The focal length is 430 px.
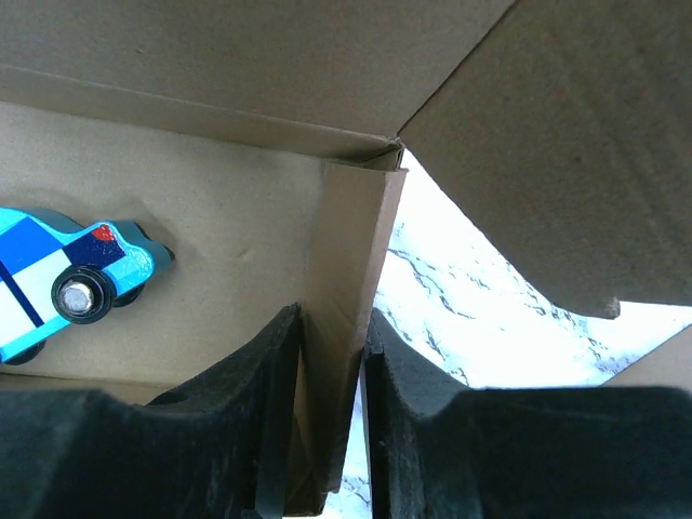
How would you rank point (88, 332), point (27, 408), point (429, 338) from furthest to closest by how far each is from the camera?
point (429, 338) > point (88, 332) > point (27, 408)

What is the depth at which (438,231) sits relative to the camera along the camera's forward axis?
0.16 meters

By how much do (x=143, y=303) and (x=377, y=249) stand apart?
0.294ft

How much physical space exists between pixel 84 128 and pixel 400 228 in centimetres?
10.9

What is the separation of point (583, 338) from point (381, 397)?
14.4cm

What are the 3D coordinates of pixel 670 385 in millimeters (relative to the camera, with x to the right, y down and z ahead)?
(127, 49, 165)

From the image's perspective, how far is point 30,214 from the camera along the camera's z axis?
0.12m

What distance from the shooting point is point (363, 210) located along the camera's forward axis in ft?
0.35

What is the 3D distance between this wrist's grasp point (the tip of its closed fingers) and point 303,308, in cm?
0.9

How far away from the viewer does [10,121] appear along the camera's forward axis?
12.7 centimetres

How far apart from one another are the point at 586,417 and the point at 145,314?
0.14m

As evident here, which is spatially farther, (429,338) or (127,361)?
(429,338)

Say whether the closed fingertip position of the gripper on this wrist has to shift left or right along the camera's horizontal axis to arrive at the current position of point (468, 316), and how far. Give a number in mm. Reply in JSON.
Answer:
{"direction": "right", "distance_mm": 55}

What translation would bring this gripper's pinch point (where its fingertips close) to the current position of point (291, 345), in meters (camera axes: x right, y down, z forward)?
(-0.009, 0.005, -0.030)

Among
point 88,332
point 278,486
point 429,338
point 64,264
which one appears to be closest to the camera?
point 278,486

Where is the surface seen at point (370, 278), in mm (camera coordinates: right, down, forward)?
(5, 4, 104)

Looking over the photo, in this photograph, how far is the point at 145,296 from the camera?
0.14 metres

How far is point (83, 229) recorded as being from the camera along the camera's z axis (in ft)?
0.39

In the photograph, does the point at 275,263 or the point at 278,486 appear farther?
the point at 275,263

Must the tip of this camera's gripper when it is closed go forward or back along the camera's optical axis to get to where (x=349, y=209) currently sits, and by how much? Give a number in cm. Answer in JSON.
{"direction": "back", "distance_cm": 3.2}

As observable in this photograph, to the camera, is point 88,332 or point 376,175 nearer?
point 376,175

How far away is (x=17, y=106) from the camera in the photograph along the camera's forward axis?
0.413 feet

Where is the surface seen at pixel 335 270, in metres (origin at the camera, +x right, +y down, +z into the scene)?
(-0.004, 0.003, 0.123)

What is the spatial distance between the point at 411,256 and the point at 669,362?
0.390 feet

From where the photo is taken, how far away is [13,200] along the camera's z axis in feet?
0.43

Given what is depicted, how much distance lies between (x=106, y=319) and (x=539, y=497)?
14.9 cm

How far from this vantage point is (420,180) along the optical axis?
15.9cm
